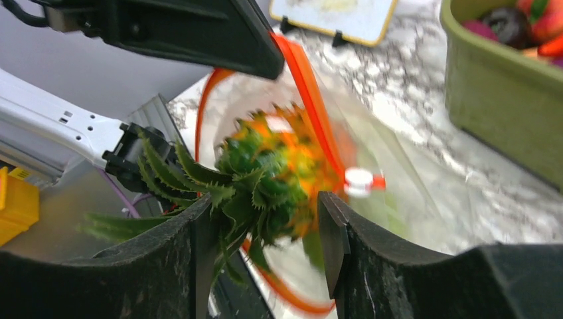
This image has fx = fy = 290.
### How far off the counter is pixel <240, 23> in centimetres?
Around 31.3 cm

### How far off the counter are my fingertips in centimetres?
Around 25.5 cm

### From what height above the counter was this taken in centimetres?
Around 38.3 cm

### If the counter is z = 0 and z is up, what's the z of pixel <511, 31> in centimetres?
Around 11.0 cm

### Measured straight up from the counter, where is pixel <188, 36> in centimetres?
Around 31.5 cm

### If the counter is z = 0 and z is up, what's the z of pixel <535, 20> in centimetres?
Around 10.1 cm

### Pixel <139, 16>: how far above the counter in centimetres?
Around 32.8 cm

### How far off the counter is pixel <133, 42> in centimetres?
Around 32.3 cm

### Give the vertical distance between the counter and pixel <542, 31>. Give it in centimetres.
Around 9.4 cm

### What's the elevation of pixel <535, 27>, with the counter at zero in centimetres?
Around 9.7 cm

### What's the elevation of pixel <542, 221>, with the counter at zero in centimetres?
Around 0.0 cm

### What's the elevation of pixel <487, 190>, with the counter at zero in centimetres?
Around 0.0 cm

